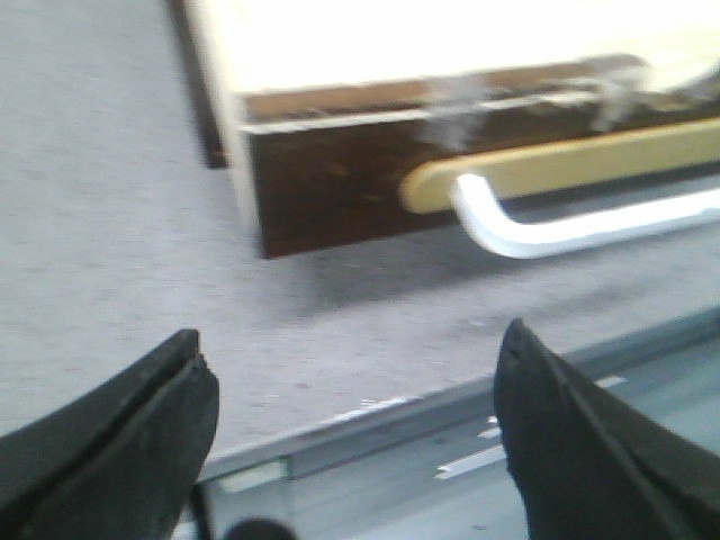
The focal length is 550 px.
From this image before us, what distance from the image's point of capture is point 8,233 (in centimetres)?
33.6

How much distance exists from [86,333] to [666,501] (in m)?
0.308

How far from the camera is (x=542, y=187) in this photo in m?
0.214

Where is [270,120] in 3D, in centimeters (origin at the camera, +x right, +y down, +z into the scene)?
(-2.5, -3.4, 15.2)

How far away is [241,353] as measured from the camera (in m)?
0.311

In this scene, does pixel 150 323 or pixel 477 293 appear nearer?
pixel 150 323

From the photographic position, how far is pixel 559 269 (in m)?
0.365

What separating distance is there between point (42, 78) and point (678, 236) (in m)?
0.472

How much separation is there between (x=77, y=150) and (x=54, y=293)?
0.109 metres

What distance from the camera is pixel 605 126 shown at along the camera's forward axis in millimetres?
195

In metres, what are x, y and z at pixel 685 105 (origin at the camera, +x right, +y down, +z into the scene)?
(0.118, -0.051, 0.203)

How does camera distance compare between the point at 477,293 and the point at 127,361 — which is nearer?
the point at 127,361

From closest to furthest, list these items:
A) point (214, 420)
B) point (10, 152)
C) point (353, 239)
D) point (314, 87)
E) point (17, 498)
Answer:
point (17, 498)
point (214, 420)
point (314, 87)
point (353, 239)
point (10, 152)

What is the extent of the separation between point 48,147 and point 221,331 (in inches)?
7.18

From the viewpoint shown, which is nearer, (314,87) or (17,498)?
(17,498)

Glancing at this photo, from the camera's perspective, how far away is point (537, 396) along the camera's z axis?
98 mm

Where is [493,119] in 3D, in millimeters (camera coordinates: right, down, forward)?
(42, -40, 176)

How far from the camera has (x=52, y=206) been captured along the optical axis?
1.147 ft

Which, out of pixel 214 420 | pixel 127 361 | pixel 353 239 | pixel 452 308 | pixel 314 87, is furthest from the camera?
pixel 452 308

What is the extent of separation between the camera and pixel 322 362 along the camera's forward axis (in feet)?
1.029

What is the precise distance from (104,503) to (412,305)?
0.273 m

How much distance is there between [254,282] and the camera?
0.336 m

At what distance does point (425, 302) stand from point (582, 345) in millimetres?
98
